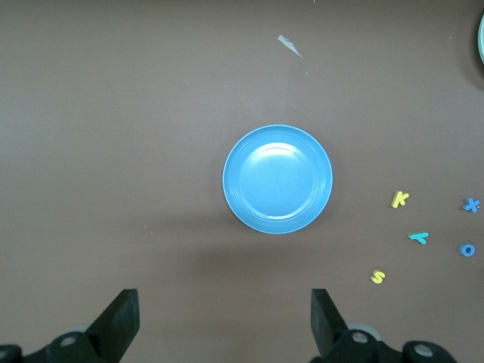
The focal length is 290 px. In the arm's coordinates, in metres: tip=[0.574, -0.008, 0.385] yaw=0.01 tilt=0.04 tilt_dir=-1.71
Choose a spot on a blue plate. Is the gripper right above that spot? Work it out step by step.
Blue plate: at (277, 173)
Spot straight below the gripper: (240, 192)
Error right in the picture ≈ 0.070 m
Error up in the picture ≈ 0.033 m
Picture right, in the arm's axes = (cos(yaw), sin(yaw)) = (cos(0.01), sin(0.01)) = (1.000, 0.010)
Picture up, in the arm's axes = (-sin(yaw), cos(yaw)) = (-0.010, 1.000)
Move = error right · picture right + error up · picture up = 0.070 · (1.000, 0.010) + 0.033 · (-0.010, 1.000) = (0.070, 0.034) m
Target = tip + move = (0.574, -0.008) + (0.070, 0.034) = (0.644, 0.026) m
Distance to move = √(0.070² + 0.034²) = 0.078 m
Lined up (within 0.02 m)? 0.078 ≥ 0.02, so no
